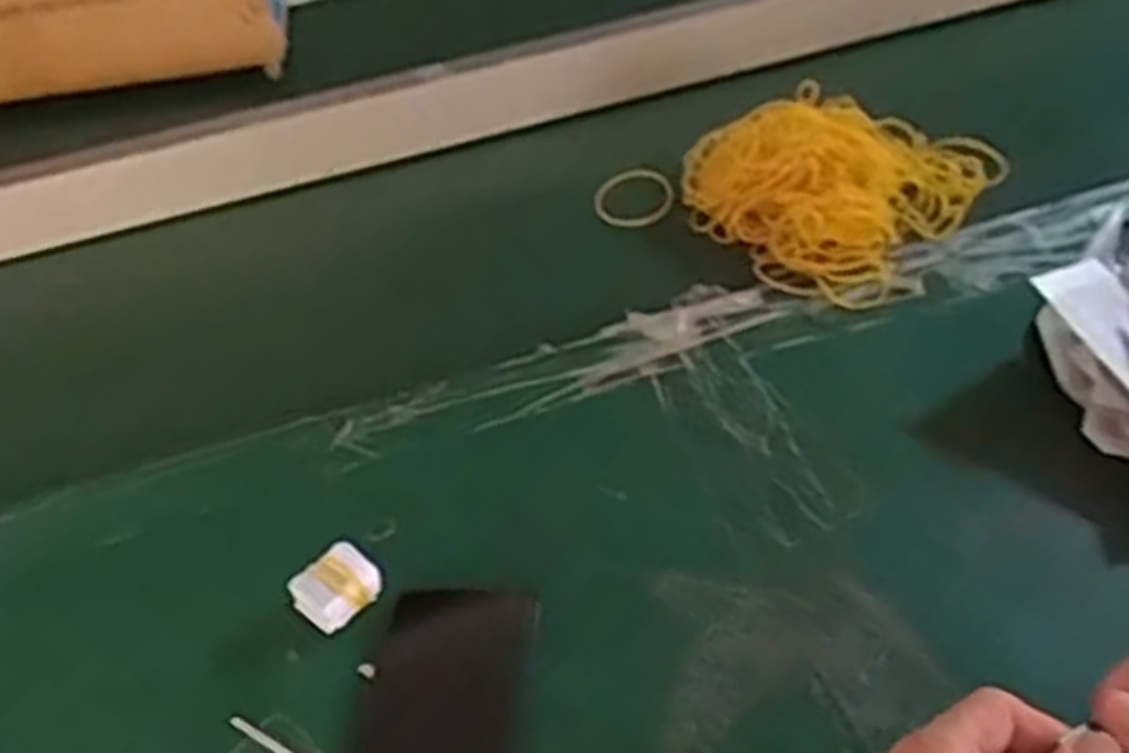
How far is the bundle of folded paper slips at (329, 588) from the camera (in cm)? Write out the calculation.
Edges: (300, 616), (368, 558)
Physical span ~ 4.5 cm
Span in the image = sqrt((368 - 300)**2 + (616 - 558)**2) = 89 px
Focal length ~ 1170 px
Depth = focal length * physical span / span in the image = 1170 * 4.5 / 89 = 59.2 cm
